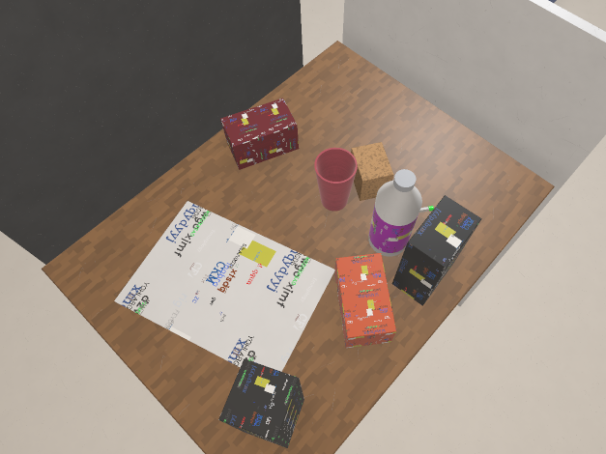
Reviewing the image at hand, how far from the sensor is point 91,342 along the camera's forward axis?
5.216 ft

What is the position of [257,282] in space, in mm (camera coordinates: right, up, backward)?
(-75, -92, -809)

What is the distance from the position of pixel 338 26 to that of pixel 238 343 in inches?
72.22

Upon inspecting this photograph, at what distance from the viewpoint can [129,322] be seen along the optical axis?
31.01 inches

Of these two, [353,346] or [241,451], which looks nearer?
[241,451]

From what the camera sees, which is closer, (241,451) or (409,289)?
(241,451)

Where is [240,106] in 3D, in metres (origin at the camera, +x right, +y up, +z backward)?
(-0.149, 0.288, -1.166)

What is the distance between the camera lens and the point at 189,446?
1.438m

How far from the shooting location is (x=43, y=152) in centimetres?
84.6

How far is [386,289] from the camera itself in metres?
0.725

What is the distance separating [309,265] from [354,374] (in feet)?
0.634

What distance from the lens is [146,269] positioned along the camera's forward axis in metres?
0.828

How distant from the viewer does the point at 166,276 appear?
0.820m

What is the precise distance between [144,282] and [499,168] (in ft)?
2.199

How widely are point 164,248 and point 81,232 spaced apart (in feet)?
0.994

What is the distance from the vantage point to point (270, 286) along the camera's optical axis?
31.69 inches

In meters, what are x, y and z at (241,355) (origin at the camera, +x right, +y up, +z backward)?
(-0.095, -0.200, -0.756)

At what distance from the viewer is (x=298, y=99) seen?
0.984 metres

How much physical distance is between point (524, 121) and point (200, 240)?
2.045 ft

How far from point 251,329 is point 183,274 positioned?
0.500 feet
